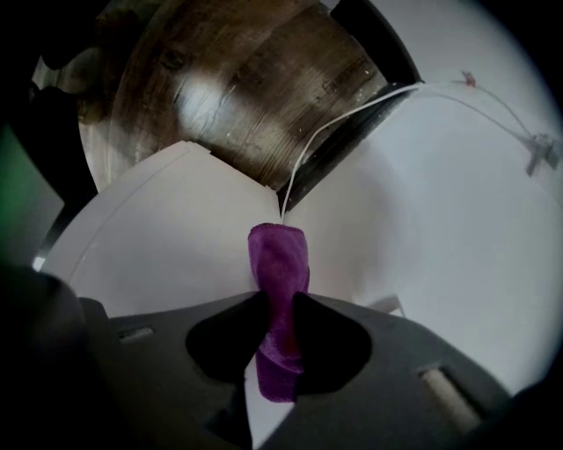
- Tell me how far it is between the purple cloth at column 280, row 259 and point column 262, row 117.
- 29.3 cm.
- What's the camera depth reading for the purple cloth at column 280, row 259?
- 10.4 cm.
- What is the distance between the camera and point column 369, row 295?
- 10.5 cm.
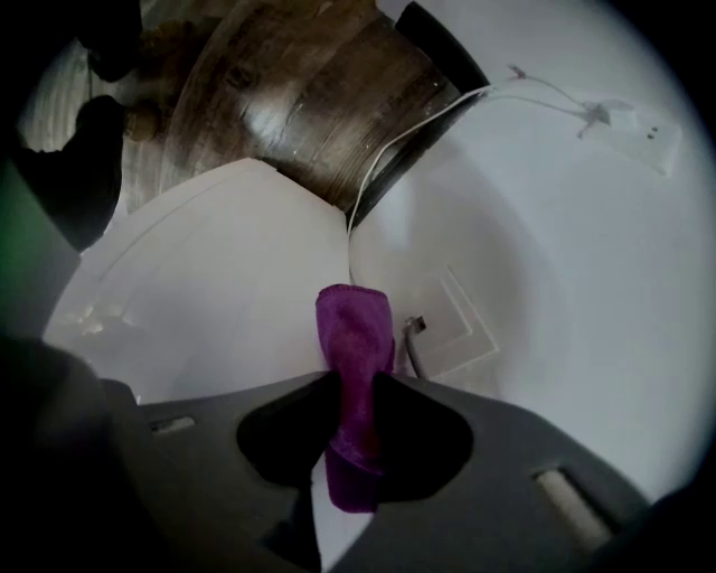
- Tell me how far it is between the purple cloth at column 357, row 337 and point column 455, row 356.
- 6.6 cm.
- What's the camera depth reading for the purple cloth at column 357, row 337?
- 10.4 cm.
- What is the distance between the camera and point column 273, row 152?
- 30.2 cm.
